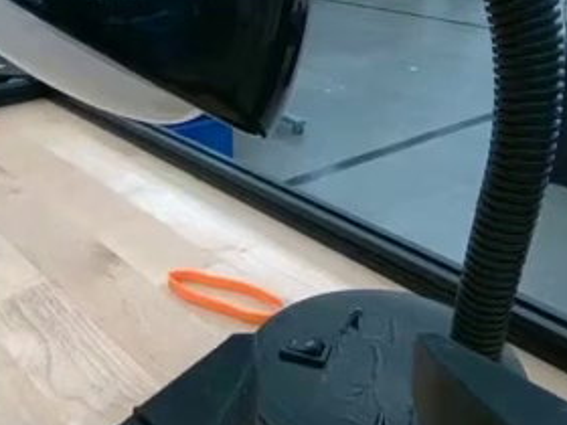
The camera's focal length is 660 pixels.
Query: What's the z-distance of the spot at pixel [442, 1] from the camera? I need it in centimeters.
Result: About 556.5 centimetres
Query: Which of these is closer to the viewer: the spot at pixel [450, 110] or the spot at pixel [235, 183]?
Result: The spot at pixel [235, 183]
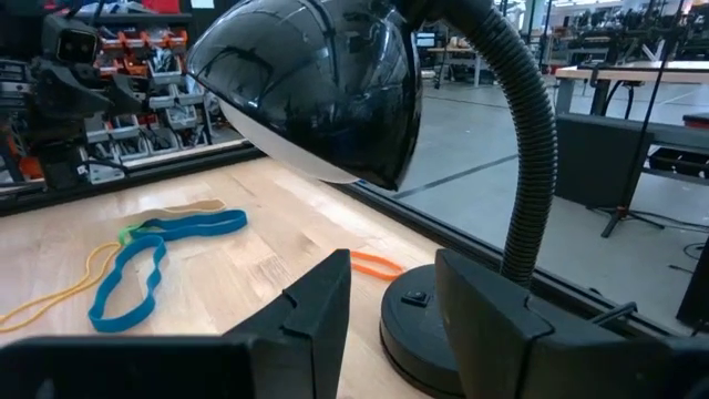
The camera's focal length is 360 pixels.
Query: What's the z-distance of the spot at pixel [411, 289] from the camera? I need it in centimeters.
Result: About 30.4 centimetres
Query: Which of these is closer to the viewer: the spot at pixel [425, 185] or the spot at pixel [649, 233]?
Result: The spot at pixel [649, 233]
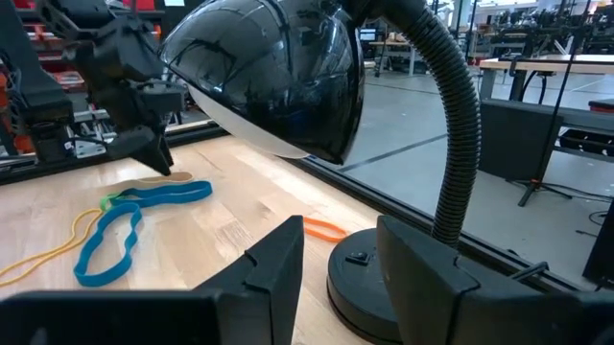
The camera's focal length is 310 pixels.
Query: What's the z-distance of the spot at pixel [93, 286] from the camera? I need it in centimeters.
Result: About 31.0 centimetres
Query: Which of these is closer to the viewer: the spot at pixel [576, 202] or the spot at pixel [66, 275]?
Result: The spot at pixel [66, 275]
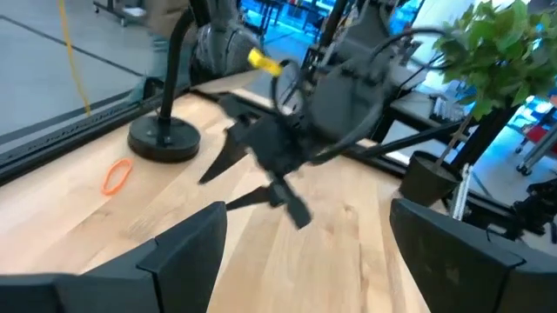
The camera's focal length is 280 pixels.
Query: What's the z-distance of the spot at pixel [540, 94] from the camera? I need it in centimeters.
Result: About 46.6 centimetres
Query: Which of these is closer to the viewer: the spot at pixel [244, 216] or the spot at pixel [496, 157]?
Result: The spot at pixel [244, 216]
